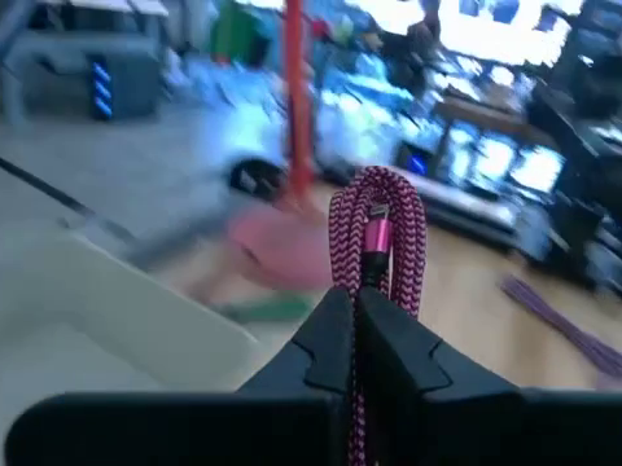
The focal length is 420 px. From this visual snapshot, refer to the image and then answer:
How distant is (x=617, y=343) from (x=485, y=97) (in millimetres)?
1666

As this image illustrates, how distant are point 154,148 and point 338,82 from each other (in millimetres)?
1816

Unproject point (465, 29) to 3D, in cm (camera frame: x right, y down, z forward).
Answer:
(121.4, -159.8, 326.4)

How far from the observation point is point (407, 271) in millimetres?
115

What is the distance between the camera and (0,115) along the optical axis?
2.907 metres

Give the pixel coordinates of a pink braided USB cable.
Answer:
[377,240]

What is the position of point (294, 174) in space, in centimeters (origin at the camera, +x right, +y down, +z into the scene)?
(-1.6, -6.0, 42.9)

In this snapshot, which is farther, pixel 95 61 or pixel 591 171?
pixel 95 61

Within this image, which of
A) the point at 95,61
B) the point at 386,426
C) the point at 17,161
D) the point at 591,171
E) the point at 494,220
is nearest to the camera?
the point at 386,426

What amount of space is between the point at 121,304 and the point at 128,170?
2.494 meters

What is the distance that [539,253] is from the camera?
1.792 feet

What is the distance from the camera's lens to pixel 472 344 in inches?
15.46

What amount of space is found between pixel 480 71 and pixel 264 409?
142.03 inches

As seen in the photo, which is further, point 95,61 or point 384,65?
point 384,65

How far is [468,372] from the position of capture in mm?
63

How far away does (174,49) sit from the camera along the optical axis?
398.3 centimetres

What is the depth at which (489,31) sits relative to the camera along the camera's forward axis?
3.190 m

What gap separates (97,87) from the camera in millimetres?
3050
